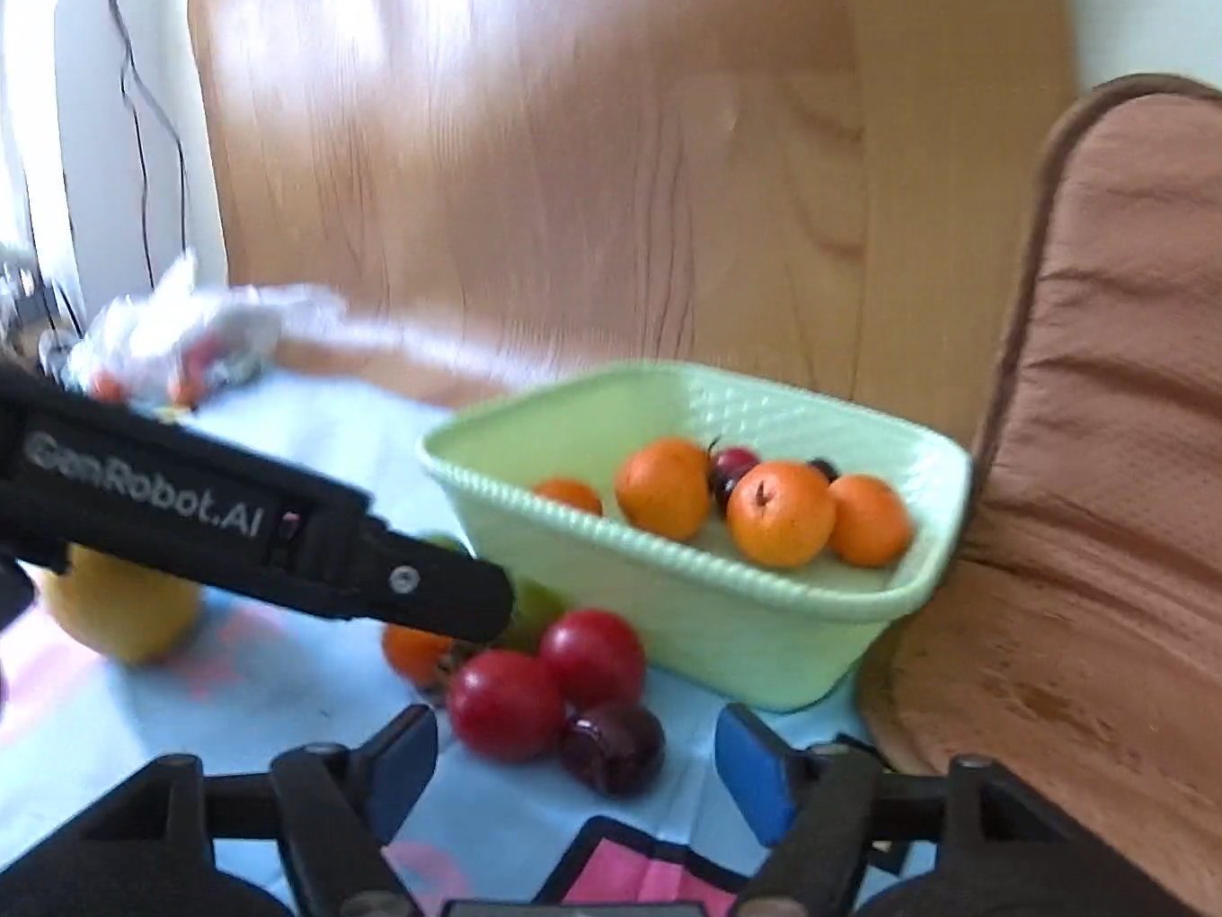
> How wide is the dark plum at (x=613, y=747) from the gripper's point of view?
approx. 2.6 centimetres
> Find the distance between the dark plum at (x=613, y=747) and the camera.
approx. 15.3 centimetres
